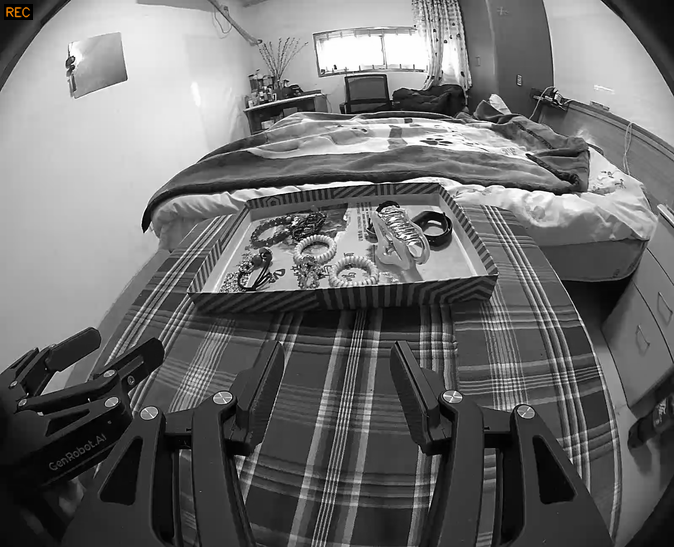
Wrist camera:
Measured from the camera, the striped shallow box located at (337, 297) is 23.5 centimetres away.
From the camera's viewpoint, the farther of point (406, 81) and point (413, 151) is point (406, 81).
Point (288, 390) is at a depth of 19.6 centimetres.
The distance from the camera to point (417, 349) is 20.9 centimetres.
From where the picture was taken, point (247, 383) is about 8.5 centimetres away.
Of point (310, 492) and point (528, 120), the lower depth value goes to point (310, 492).
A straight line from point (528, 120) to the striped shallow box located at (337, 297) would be 173.9 centimetres long.
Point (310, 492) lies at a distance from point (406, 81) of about 291.4 centimetres.
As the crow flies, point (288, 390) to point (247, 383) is 12.3 centimetres.
